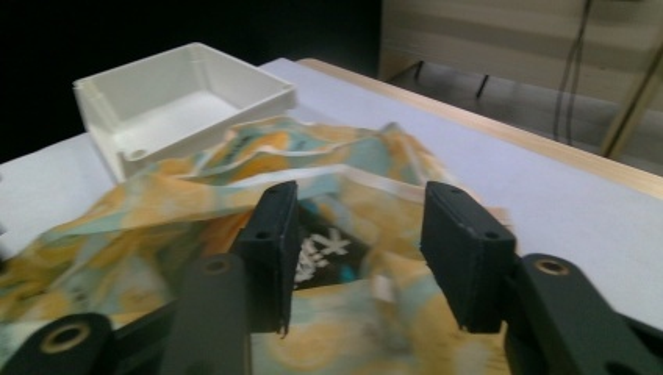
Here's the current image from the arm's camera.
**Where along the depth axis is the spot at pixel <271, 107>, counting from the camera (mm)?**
382 millimeters

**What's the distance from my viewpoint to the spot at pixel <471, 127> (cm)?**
44.2 centimeters

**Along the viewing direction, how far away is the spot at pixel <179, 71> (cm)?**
55.8 centimeters

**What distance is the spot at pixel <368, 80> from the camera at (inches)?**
23.0 inches

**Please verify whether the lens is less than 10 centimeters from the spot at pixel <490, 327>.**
Yes

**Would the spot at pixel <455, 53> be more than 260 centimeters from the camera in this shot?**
No

